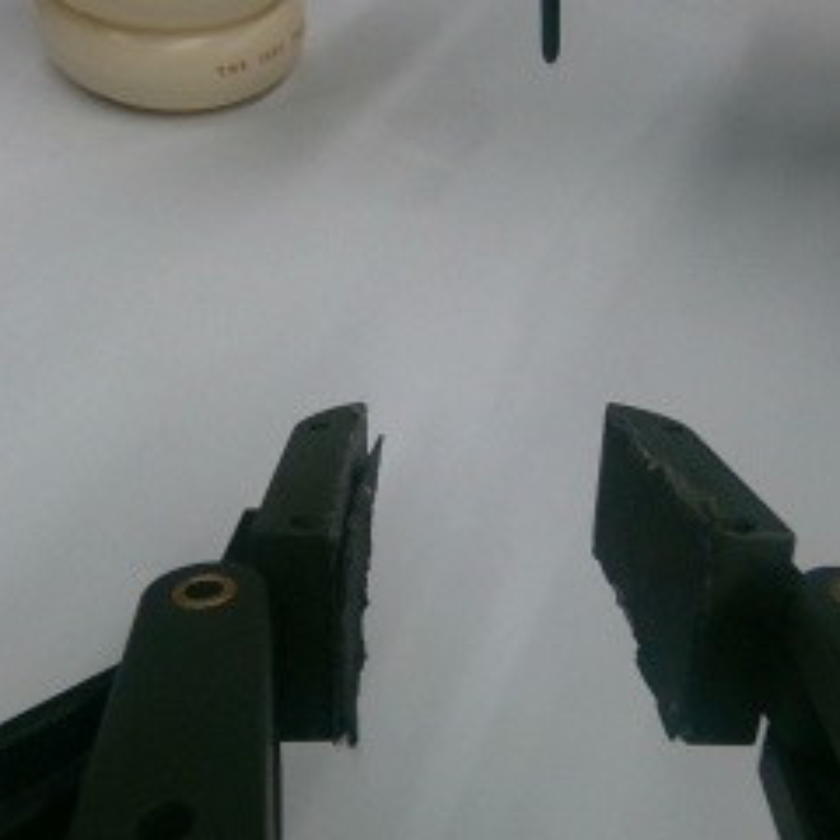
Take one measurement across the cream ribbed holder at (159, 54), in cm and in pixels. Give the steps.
Physical span ≈ 9.0 cm
Opposite edges: (50, 56), (295, 56)
Apparent span = 295 − 50 = 245 px
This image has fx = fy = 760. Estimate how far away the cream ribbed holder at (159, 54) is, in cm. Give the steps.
Distance = focal length × physical span ÷ apparent span = 760 × 9.0 ÷ 245 = 27.9 cm
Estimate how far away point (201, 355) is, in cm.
22.5
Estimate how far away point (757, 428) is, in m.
0.236
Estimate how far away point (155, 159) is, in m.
0.273
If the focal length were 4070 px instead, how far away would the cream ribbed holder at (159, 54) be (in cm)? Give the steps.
Distance = focal length × physical span ÷ apparent span = 4070 × 9.0 ÷ 245 = 149.5 cm
